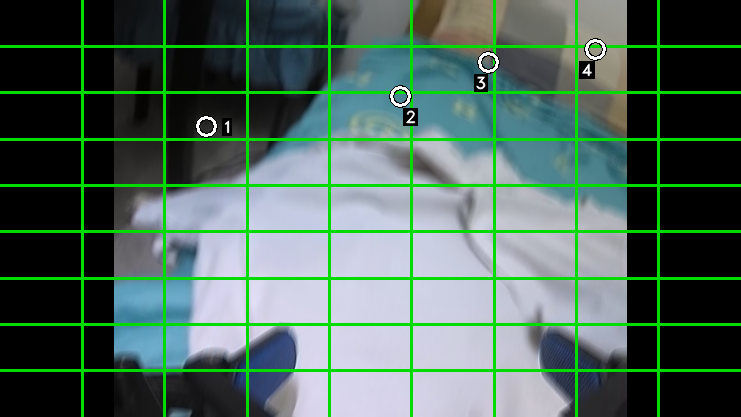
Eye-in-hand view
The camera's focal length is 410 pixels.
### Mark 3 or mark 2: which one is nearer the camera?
mark 2

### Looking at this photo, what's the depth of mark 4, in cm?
88.6 centimeters

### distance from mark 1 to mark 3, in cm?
76.6 centimeters

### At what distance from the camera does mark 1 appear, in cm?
108.1 centimeters

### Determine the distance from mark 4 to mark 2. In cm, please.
66.0 centimeters

